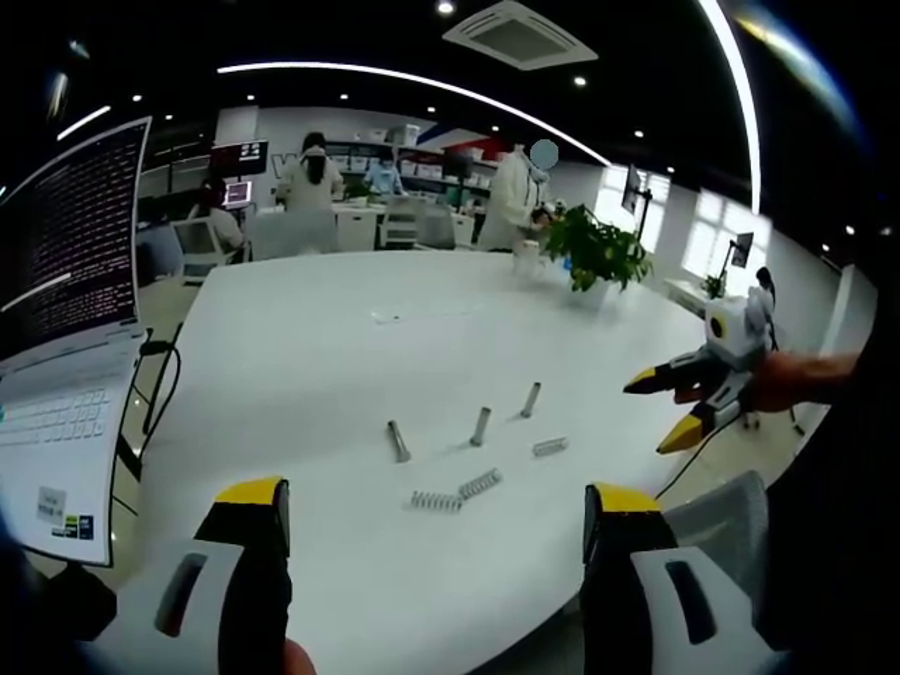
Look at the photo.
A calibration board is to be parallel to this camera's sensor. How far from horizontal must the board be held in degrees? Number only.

62

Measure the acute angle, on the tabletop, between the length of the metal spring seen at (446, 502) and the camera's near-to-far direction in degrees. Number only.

85

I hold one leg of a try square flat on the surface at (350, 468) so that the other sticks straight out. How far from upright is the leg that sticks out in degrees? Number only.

0

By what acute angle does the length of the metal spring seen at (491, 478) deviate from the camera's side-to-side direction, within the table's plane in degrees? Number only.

33

